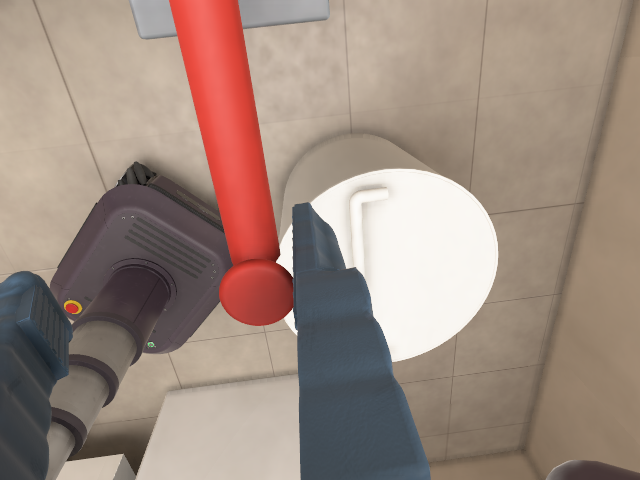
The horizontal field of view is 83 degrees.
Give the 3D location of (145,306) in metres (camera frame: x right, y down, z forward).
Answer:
(-0.431, 0.164, 0.898)

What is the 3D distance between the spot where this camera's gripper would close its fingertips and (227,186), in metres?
0.074

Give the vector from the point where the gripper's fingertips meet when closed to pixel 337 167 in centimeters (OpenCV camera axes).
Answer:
(5.0, -15.4, 59.1)

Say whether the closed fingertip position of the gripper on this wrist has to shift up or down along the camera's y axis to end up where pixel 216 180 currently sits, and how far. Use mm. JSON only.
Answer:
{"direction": "up", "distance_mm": 18}

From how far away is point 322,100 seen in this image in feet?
3.417

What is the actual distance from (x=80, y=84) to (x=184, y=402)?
3.764ft

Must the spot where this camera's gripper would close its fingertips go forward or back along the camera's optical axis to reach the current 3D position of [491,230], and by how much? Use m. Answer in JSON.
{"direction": "forward", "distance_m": 0.553}

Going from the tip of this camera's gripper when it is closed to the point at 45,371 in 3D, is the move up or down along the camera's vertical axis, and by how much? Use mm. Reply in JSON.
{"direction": "down", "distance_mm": 53}

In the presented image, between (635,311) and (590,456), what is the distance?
666 mm

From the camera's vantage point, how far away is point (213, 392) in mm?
1450

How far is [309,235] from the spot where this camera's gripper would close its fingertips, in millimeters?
45

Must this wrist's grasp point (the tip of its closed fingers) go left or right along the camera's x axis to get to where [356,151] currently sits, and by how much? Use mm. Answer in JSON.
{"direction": "right", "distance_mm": 98}

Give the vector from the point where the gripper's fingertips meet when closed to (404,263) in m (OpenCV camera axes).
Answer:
(0.190, 0.052, 0.573)

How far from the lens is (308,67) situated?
3.284 feet

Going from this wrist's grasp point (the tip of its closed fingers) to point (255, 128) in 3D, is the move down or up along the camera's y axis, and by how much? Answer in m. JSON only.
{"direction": "up", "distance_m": 0.035}

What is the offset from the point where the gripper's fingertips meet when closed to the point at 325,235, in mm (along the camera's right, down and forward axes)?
(14, 0, -27)

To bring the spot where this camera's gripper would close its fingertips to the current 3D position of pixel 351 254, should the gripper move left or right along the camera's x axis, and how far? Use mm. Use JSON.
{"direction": "right", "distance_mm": 77}

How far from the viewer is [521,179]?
1.199 meters

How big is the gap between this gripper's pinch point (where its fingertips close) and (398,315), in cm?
68.4

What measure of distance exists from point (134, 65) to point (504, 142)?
3.593ft
